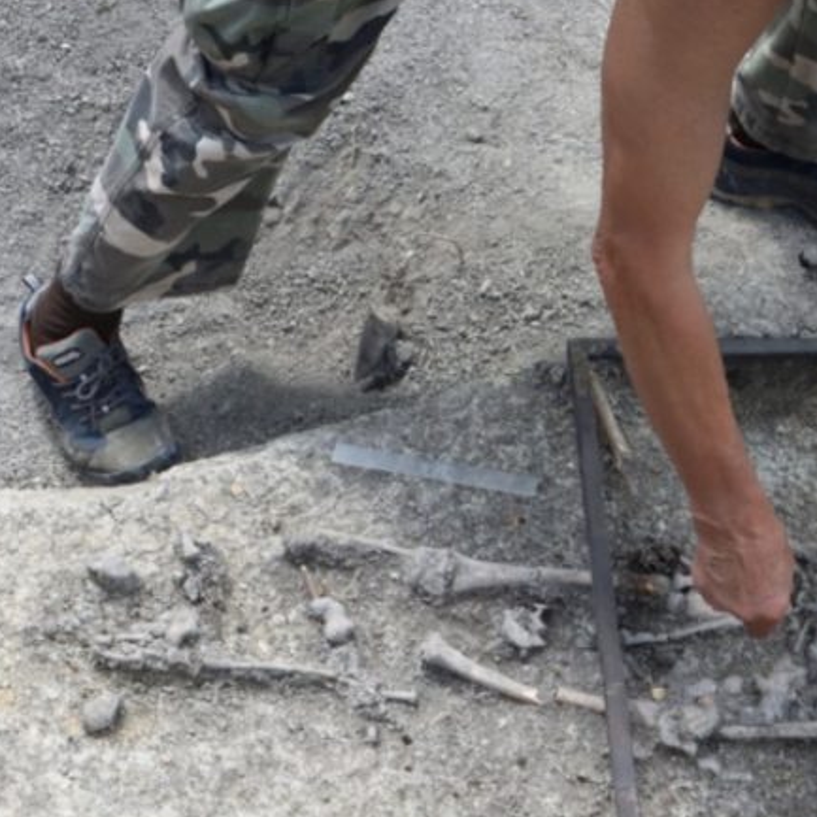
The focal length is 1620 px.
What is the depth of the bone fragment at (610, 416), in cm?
343.9
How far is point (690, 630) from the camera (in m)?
3.17
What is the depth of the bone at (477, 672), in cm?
300.4
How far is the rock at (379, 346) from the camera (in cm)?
385.4
